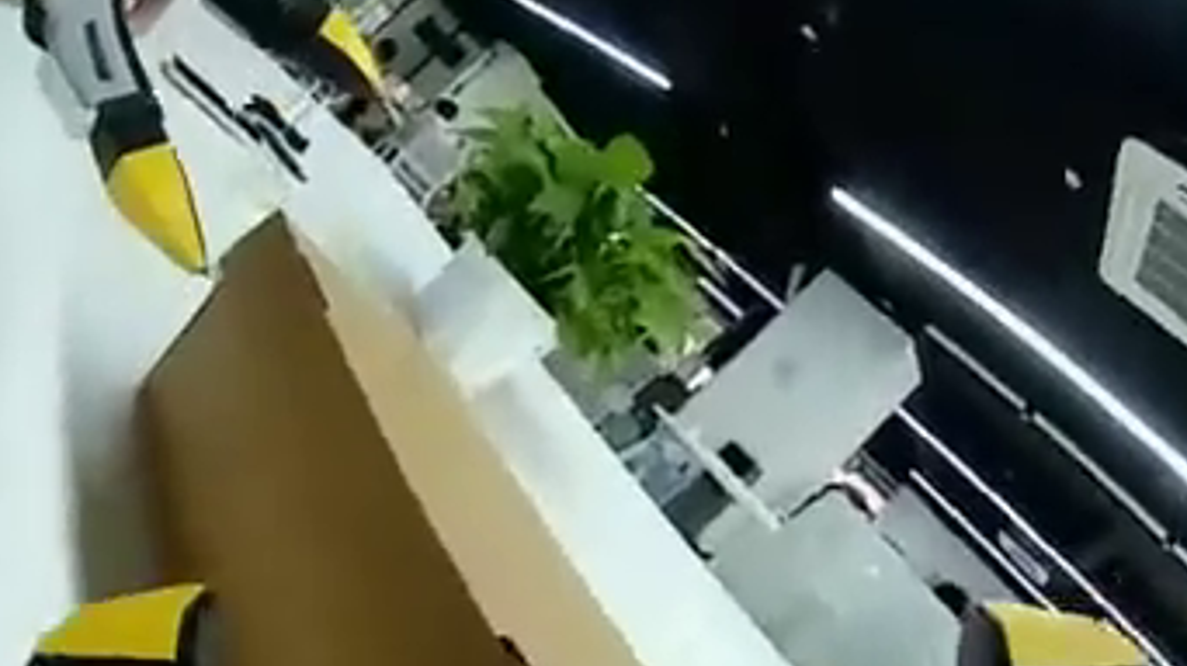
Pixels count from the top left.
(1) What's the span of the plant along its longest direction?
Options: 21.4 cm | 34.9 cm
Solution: 34.9 cm
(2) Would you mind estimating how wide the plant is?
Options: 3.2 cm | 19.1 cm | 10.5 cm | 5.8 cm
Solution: 19.1 cm
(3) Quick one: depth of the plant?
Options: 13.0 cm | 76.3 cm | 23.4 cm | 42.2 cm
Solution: 76.3 cm
